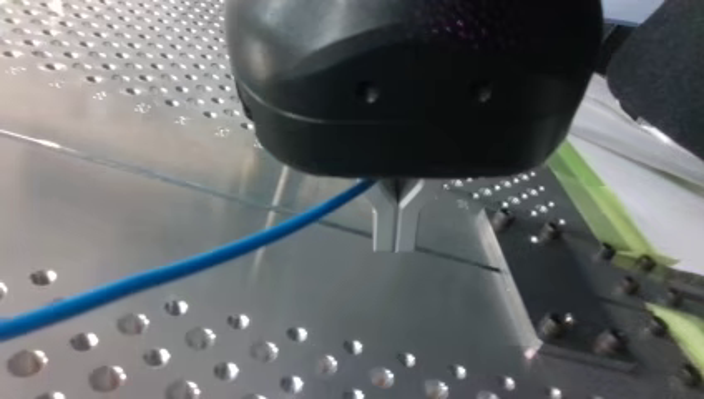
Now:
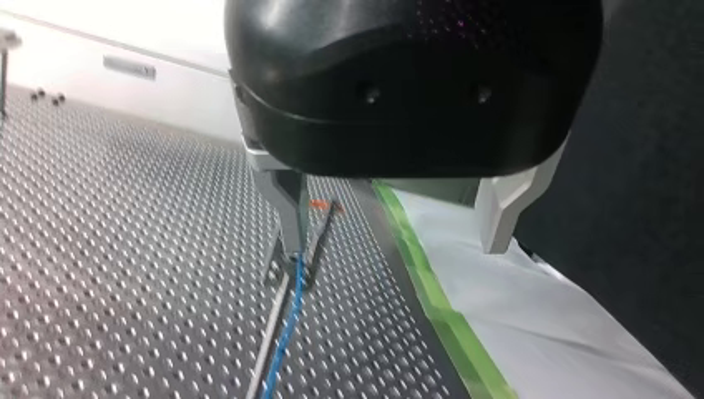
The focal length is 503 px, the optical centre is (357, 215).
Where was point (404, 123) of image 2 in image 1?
on the gripper
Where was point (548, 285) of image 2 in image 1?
[655, 141]
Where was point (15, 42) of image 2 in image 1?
out of view
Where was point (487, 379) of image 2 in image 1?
[584, 182]
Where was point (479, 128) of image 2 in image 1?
on the gripper
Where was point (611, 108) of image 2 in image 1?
out of view
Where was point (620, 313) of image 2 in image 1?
out of view
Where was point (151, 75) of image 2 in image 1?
out of view
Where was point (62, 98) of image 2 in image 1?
out of view
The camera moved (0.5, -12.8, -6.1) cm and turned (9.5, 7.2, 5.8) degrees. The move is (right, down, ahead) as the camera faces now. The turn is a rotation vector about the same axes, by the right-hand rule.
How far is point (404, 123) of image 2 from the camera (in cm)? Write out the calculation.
Match in image 1: it moves with the camera, so can't triangulate
Estimated depth ≈ 8.3 cm
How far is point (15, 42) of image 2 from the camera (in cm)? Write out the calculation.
Match in image 1: out of view, so can't triangulate
Estimated depth ≈ 62.6 cm
